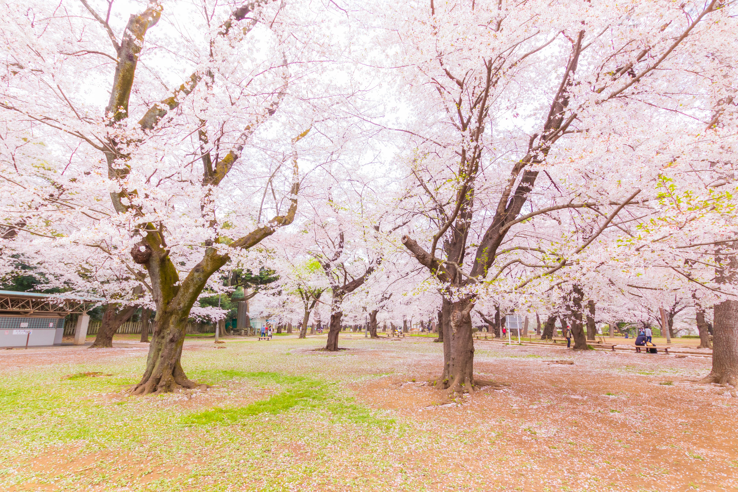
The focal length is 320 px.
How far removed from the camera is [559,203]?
8773 mm

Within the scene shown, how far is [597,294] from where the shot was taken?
49.2 feet

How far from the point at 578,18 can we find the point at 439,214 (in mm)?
5280

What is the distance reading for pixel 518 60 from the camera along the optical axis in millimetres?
6715

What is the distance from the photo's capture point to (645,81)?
6.83 meters

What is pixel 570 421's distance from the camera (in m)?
5.70

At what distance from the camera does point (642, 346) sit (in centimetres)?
1884

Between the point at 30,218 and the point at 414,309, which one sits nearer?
the point at 30,218

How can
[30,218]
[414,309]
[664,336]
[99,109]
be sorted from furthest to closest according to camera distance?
[664,336] > [414,309] > [30,218] > [99,109]

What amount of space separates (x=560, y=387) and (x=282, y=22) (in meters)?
11.3

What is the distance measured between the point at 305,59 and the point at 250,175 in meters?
6.11

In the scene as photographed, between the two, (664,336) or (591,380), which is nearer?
(591,380)

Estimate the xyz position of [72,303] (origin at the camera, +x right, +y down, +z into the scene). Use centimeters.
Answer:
(-1721, 336, 1845)

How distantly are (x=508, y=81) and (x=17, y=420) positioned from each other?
11.6 meters

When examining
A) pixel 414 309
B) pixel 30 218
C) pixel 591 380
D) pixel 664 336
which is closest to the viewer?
pixel 30 218

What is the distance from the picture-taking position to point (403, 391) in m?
7.91

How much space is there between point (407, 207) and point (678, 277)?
21.2 feet

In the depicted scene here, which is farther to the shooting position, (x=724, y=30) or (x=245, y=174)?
(x=245, y=174)

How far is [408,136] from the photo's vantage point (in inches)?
398

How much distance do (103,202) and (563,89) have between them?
528 inches

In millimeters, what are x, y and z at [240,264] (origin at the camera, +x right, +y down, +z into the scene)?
(-4039, 591, 10031)

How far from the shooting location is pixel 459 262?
769cm

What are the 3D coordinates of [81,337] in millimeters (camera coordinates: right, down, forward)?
(-17603, 5570, 19469)
